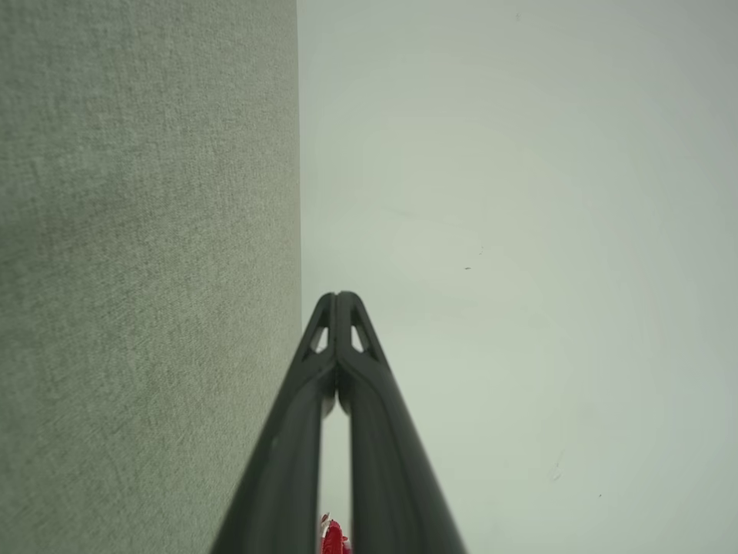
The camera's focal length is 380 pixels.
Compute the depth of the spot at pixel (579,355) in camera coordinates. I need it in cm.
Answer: Roughly 44.4 centimetres.
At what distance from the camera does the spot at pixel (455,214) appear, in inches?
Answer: Roughly 16.8 inches.
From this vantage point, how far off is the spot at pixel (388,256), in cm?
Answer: Roughly 45.1 centimetres.
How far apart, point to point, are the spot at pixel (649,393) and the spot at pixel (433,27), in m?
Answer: Roughly 0.488 metres.
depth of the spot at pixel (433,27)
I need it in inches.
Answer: Roughly 14.9 inches.
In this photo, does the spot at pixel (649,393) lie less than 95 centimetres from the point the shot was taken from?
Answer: Yes.
